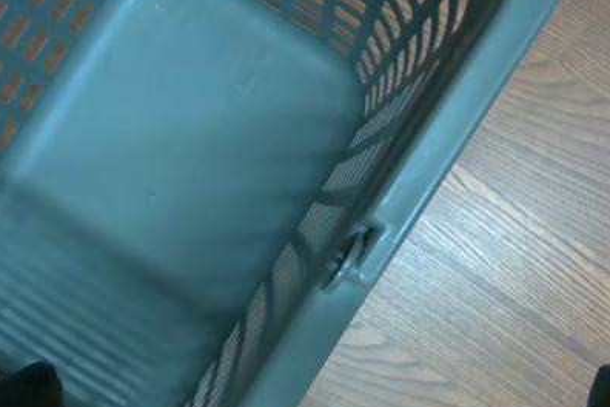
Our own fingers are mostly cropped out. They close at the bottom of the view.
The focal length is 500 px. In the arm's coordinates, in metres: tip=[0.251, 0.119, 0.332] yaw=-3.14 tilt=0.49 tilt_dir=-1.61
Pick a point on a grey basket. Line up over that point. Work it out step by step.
Grey basket: pixel (221, 90)
Going straight down, the gripper lands at: (310, 325)
Error right in the image ≈ -0.075 m
Error up in the image ≈ 0.148 m
Image right, in the arm's axes = (cos(yaw), sin(yaw)) = (cos(-3.14), sin(-3.14)) = (-1.000, -0.002)
Image up, in the arm's axes = (-sin(yaw), cos(yaw)) = (0.002, -1.000)
Move = error right × image right + error up × image up = -0.075 × (-1.000, -0.002) + 0.148 × (0.002, -1.000) = (0.075, -0.148) m
Target = tip + move = (0.251, 0.119) + (0.075, -0.148) = (0.326, -0.029) m
Length of the move = √(0.075² + (-0.148)²) = 0.166 m
Lined up before moving (within 0.02 m)? 0.166 ≥ 0.02, so no
